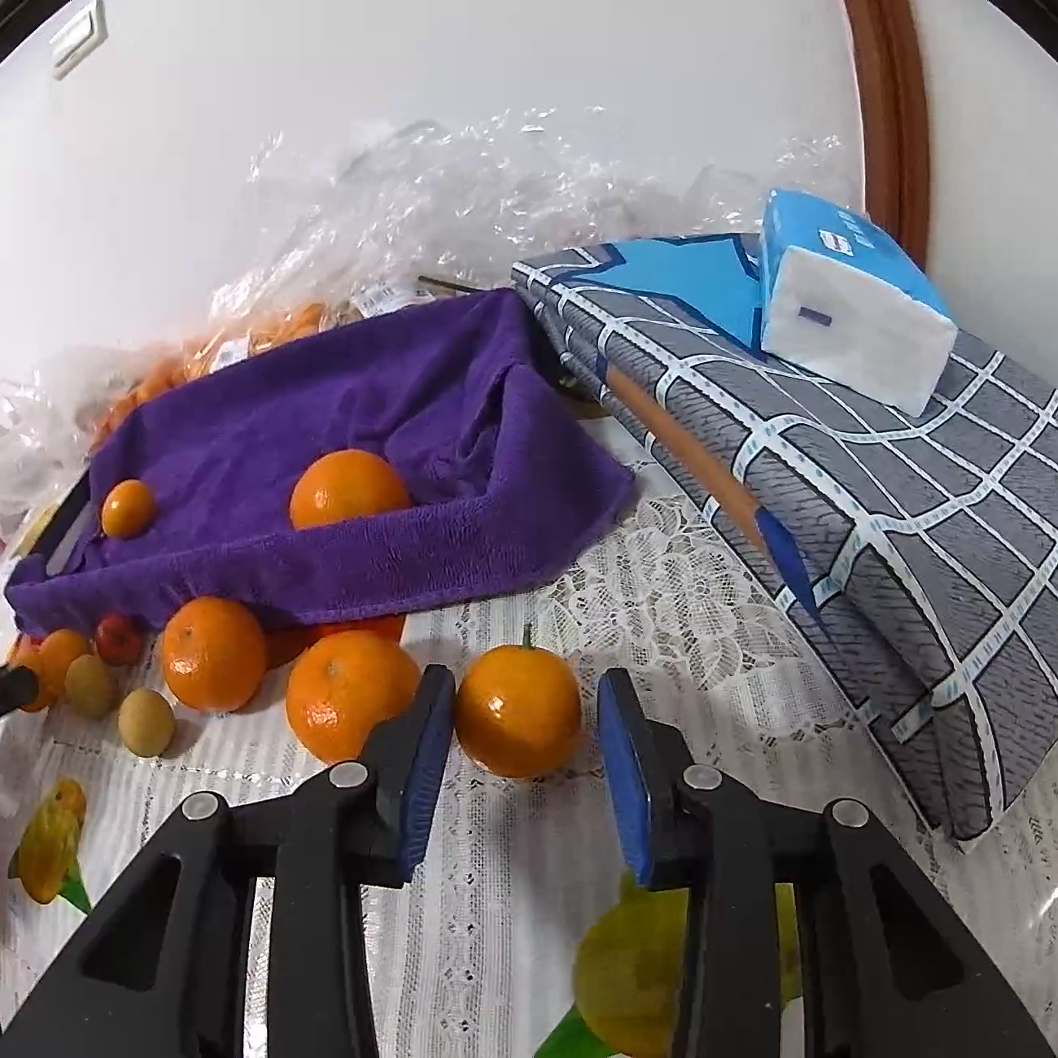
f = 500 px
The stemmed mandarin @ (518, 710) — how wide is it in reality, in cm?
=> About 2.8 cm.
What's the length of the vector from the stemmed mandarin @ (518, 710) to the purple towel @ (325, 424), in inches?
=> About 8.7 in.
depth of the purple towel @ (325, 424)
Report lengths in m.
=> About 0.259 m.
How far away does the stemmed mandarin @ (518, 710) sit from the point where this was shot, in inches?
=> About 4.0 in.
